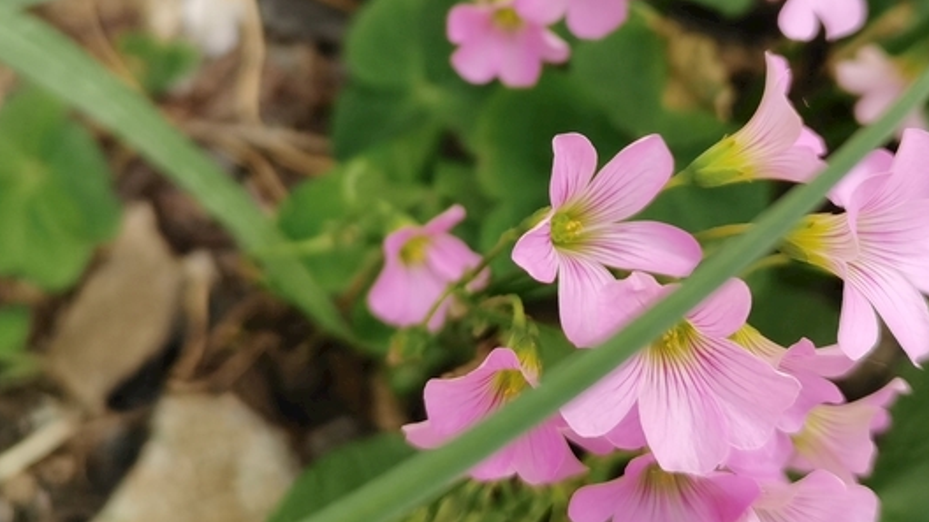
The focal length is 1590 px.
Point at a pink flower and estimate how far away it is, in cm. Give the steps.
Location: (690, 385)
Edge pixels: (567, 424), (771, 366)
Size in the image = sqrt((771 - 567)^2 + (424 - 366)^2) = 212 px
Actual size: about 1.4 cm
Depth = focal length * actual size / size in the image = 1590 * 1.4 / 212 = 10.5 cm
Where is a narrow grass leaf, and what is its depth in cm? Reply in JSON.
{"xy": [92, 102], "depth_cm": 14.6}
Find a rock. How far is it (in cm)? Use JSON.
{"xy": [197, 482], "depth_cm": 16.0}
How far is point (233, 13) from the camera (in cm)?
19.0
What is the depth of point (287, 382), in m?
0.17
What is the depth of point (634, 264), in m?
0.11
